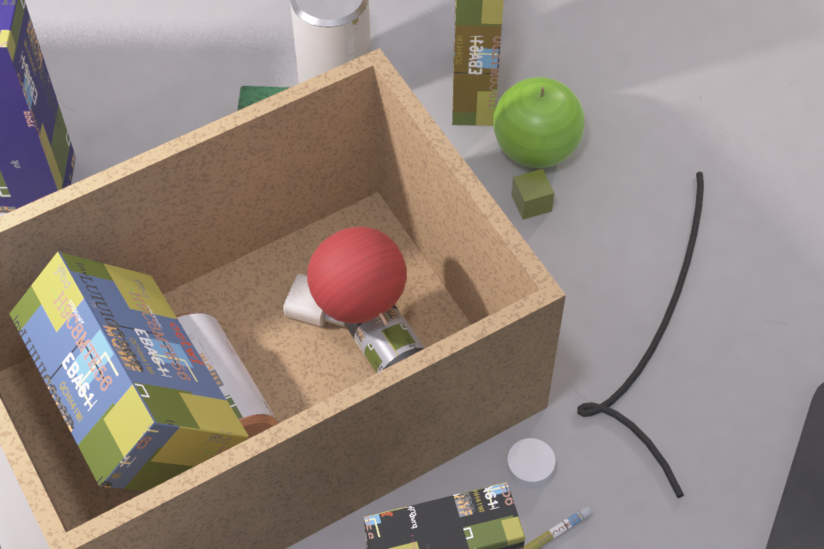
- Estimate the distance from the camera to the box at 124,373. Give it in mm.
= 980
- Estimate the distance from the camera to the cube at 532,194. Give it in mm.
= 1231
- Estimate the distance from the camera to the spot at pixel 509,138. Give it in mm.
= 1238
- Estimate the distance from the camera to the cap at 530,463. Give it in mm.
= 1115
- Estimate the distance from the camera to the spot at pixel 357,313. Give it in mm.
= 1099
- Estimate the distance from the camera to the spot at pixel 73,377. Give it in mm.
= 1009
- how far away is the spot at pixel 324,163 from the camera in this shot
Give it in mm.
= 1187
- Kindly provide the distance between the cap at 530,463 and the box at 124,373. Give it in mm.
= 323
